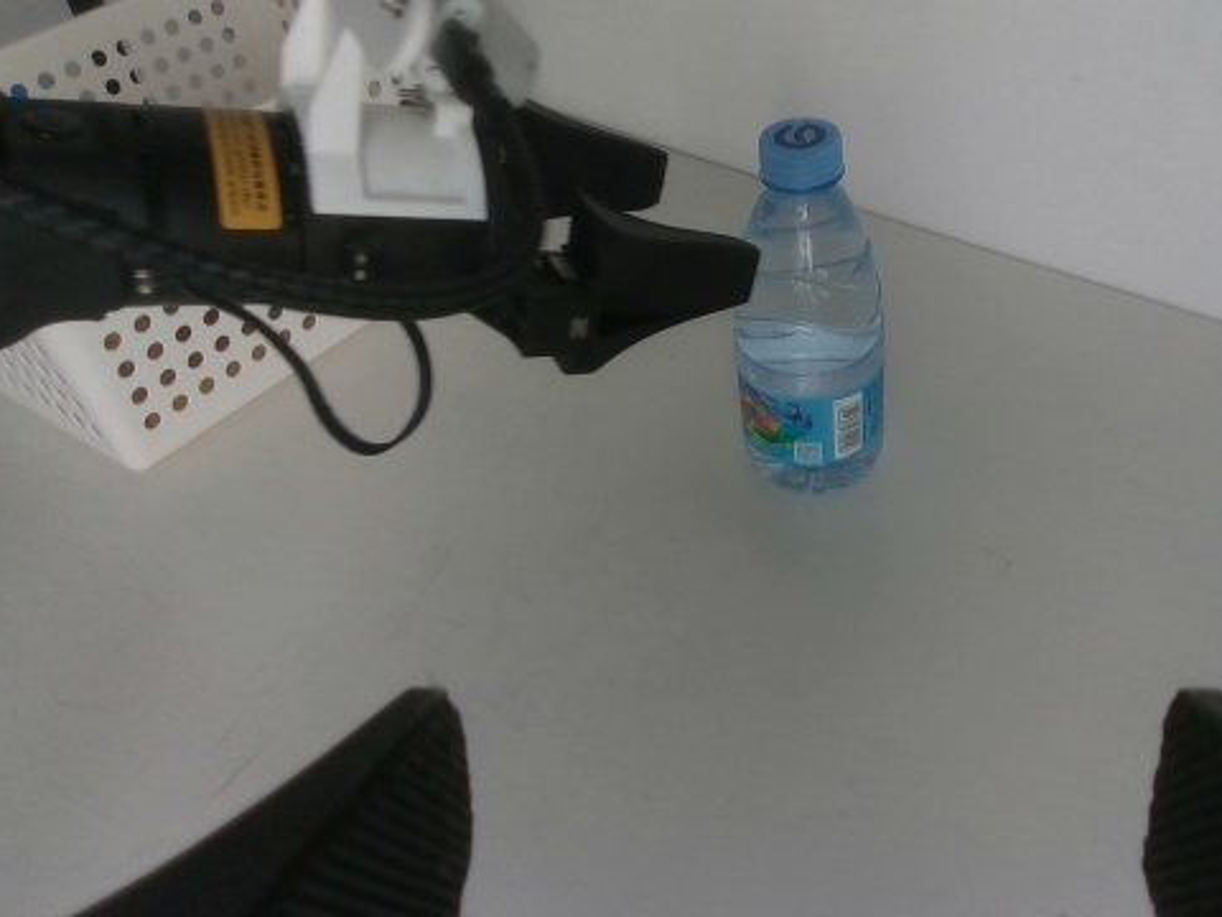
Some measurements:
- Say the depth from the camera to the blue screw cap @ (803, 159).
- Approx. 0.425 meters
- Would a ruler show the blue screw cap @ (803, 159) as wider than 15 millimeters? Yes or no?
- Yes
